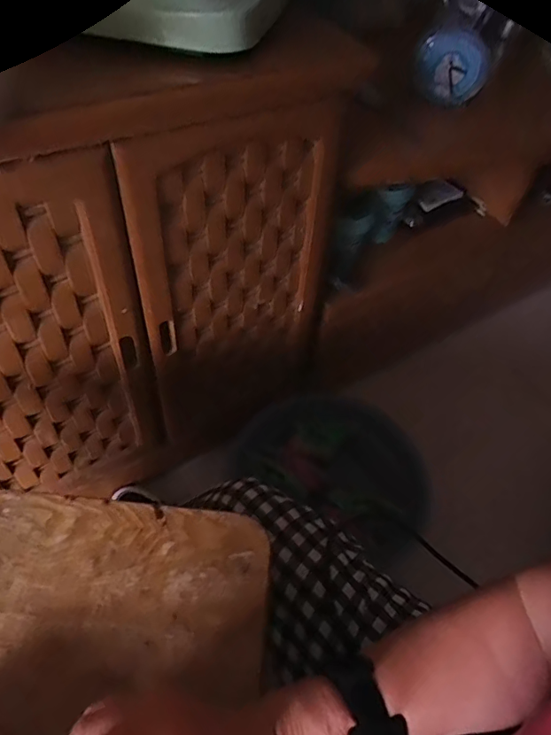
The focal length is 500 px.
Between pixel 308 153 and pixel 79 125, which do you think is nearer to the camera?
pixel 79 125

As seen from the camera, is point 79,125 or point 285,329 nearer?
point 79,125

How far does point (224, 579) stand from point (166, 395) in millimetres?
450

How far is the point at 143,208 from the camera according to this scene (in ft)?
1.754

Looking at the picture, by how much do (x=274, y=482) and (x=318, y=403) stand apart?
0.197m

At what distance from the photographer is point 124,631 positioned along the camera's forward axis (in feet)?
1.148

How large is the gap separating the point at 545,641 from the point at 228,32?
0.558m

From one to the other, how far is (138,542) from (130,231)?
0.329m

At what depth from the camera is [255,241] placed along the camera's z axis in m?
0.663

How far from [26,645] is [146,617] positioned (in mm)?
81

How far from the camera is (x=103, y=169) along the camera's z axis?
0.478m

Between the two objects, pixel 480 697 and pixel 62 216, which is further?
pixel 62 216

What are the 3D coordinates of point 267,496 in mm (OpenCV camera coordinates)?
(-8, 130, 501)

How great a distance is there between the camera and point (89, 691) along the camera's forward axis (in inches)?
12.99

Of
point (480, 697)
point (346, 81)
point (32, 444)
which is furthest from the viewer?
point (32, 444)

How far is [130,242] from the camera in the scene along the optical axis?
1.818 ft

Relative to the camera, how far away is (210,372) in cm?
80.5

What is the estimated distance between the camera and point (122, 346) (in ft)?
2.160

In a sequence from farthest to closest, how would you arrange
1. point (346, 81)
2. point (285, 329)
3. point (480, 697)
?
point (285, 329), point (346, 81), point (480, 697)

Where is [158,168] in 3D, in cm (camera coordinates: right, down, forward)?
(-12.2, -20.6, 51.4)

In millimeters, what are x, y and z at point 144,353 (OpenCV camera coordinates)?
(-182, -19, 689)

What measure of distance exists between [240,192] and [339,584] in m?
0.440

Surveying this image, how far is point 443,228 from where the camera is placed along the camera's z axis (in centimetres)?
113.1
